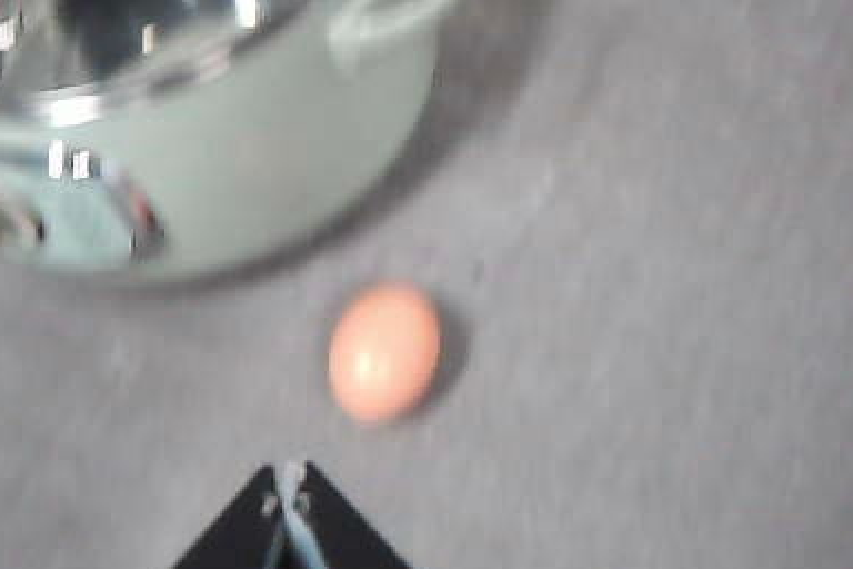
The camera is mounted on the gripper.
Taken left-right from the claw, the pot side handle @ x=363, y=32 is located 0.028m right.
Taken left-right from the claw, the egg @ x=387, y=338 is located 0.040m right.
Looking through the wrist camera, the vertical separation between the gripper's forward line and the pot side handle @ x=363, y=32 is 0.030m up.
